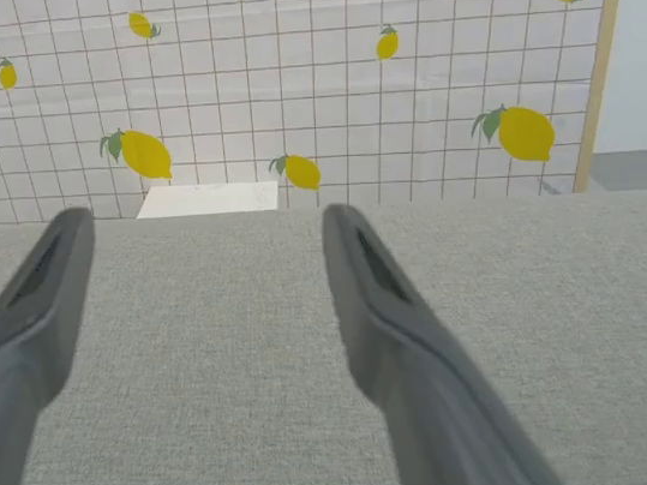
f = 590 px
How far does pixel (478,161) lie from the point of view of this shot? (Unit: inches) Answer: 40
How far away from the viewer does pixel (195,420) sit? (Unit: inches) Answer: 11
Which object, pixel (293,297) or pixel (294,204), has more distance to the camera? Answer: pixel (294,204)
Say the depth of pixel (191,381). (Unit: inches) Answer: 11
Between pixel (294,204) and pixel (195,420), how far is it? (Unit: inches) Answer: 30
